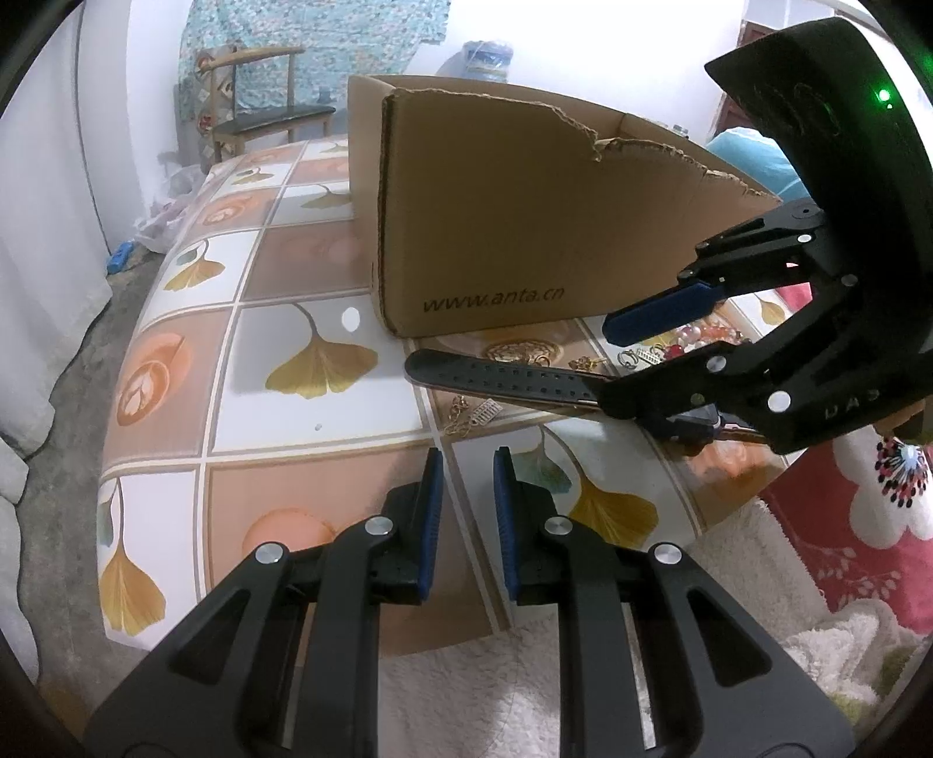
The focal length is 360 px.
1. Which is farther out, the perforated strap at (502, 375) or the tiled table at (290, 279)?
tiled table
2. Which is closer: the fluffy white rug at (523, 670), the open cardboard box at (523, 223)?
fluffy white rug
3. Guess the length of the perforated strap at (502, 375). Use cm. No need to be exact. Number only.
9
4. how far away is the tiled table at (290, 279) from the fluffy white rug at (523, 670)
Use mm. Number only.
226
